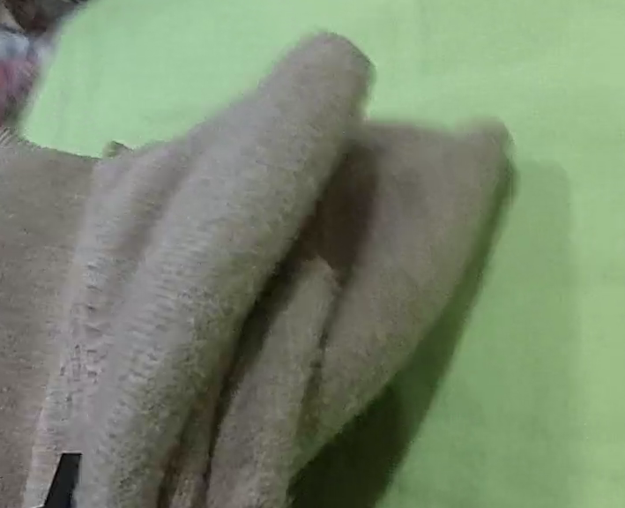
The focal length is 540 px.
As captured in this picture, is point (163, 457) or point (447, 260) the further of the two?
point (447, 260)

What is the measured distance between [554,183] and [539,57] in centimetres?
4.5

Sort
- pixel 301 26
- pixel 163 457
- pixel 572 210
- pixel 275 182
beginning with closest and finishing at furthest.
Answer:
pixel 163 457
pixel 275 182
pixel 572 210
pixel 301 26

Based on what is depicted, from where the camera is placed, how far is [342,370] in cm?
11.3

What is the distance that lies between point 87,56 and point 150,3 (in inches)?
3.17

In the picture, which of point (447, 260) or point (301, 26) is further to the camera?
point (301, 26)

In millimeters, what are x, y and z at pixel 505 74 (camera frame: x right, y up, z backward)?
(64, 57, -160)

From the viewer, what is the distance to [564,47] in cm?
15.0

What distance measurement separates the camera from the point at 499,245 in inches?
5.54

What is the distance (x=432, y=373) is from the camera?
13.6cm

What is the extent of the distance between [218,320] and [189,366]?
1.0 centimetres

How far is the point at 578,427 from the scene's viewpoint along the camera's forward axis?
108 mm

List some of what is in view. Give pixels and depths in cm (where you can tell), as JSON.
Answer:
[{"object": "garment", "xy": [185, 297]}, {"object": "sheet", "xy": [599, 191], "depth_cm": 12.9}]

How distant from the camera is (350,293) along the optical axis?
0.121 meters

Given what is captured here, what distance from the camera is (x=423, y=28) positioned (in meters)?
0.187

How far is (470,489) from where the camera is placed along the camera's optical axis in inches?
4.53

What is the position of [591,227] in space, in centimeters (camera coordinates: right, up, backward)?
(7.2, 0.9, -12.7)

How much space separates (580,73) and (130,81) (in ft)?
0.888
